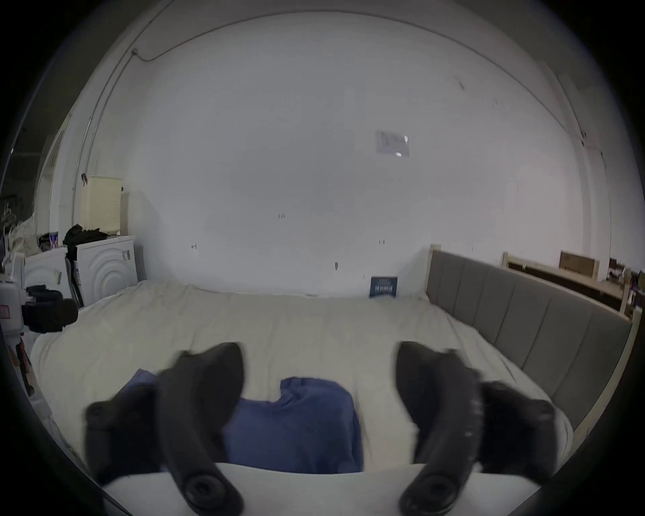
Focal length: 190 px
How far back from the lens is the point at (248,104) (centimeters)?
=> 96.5 cm.
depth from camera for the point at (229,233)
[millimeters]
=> 1122 mm.
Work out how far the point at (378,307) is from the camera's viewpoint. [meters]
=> 0.950 m.
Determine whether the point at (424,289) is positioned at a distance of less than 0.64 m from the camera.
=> No.
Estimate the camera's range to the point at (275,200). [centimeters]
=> 108.9 cm.
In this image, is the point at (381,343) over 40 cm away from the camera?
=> Yes.
